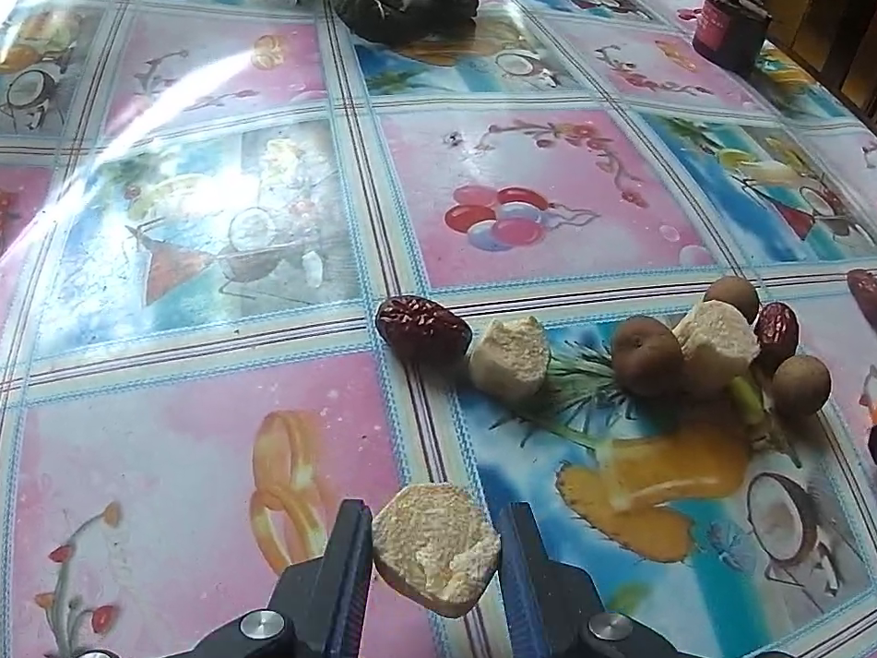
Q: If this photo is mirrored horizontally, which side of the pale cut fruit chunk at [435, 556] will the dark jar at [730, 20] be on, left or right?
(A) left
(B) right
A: A
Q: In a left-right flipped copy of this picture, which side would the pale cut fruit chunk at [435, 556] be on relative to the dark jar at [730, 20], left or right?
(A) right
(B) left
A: A
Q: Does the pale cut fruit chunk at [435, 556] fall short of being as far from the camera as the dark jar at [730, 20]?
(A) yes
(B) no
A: A
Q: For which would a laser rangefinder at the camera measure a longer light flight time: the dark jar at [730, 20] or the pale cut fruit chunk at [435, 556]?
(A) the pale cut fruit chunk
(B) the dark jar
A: B
